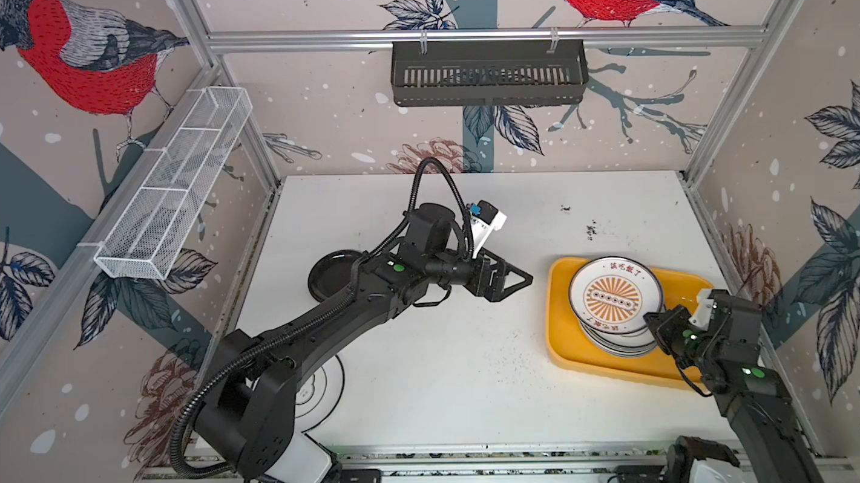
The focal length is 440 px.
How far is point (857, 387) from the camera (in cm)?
74.6
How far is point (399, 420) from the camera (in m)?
0.833
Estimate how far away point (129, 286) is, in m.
0.753
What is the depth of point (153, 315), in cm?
80.9
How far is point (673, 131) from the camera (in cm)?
116.2
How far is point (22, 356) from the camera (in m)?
0.531
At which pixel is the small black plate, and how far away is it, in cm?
(323, 271), 102.0 cm
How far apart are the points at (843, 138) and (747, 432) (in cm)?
54.5
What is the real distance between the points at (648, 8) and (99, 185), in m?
1.067
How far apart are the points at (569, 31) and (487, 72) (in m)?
0.214
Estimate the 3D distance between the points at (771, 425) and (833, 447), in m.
0.463
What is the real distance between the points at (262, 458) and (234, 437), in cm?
3.6
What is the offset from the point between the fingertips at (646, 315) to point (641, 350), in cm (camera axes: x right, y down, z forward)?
-0.2, 7.1, 1.7
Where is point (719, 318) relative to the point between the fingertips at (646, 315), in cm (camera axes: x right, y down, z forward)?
2.6, -4.1, -19.4
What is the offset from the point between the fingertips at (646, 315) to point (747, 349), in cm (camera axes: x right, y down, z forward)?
5.0, -0.3, -22.0
